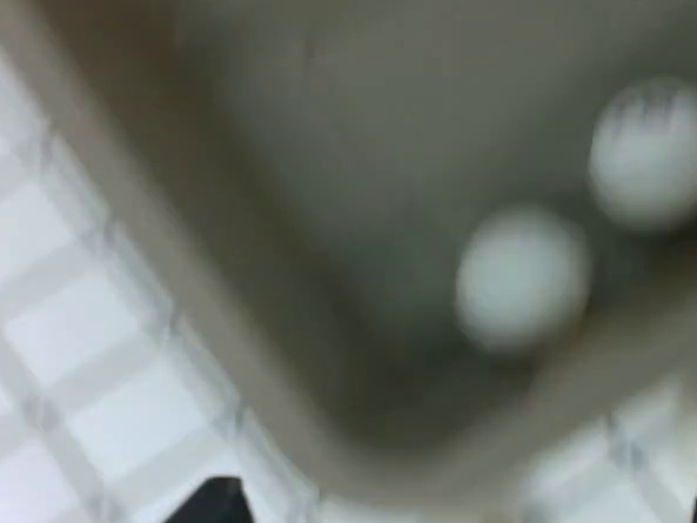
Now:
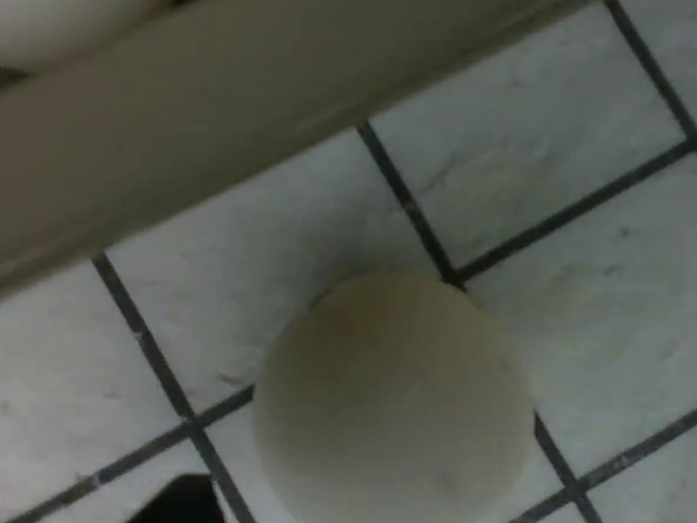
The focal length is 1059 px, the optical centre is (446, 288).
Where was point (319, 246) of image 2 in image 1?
out of view
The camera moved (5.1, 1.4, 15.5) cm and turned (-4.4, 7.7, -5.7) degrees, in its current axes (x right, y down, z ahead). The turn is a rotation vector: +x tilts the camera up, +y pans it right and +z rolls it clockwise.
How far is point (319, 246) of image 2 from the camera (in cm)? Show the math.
In image 1: out of view, so can't triangulate
Depth by eye ≈ 17.2 cm
